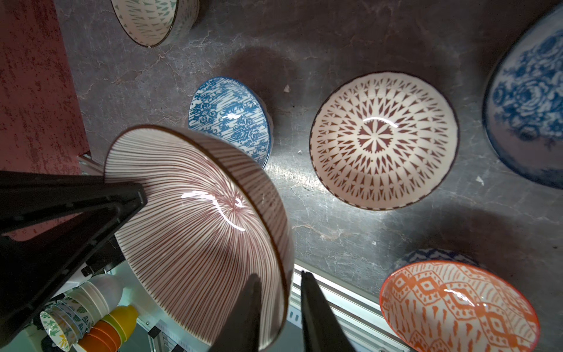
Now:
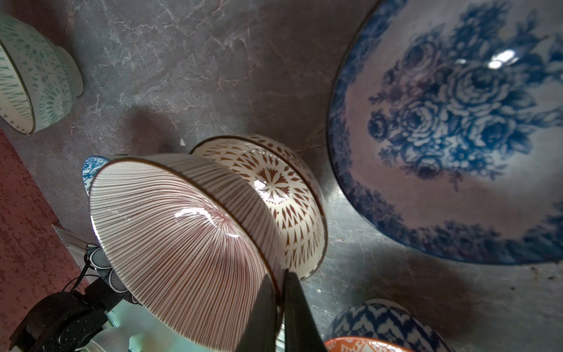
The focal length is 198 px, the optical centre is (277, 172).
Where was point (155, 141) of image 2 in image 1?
[256, 84]
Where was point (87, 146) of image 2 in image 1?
[170, 78]
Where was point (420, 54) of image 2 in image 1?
[552, 43]
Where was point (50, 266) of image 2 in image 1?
hidden
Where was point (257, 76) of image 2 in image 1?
[392, 41]
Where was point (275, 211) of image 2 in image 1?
[369, 159]
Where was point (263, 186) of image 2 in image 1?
[365, 135]
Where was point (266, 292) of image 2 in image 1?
on the gripper
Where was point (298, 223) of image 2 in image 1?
[394, 169]
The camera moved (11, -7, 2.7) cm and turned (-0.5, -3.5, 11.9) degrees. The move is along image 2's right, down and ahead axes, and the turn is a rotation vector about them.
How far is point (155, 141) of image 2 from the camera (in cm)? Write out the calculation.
Match in image 1: (256, 84)
Lens distortion: small, but non-square pixels can throw off triangulation
Depth ~ 23.3 cm
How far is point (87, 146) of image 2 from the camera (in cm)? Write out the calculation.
Match in image 1: (170, 78)
Lens distortion: small, but non-square pixels can throw off triangulation
Depth ~ 30.0 cm
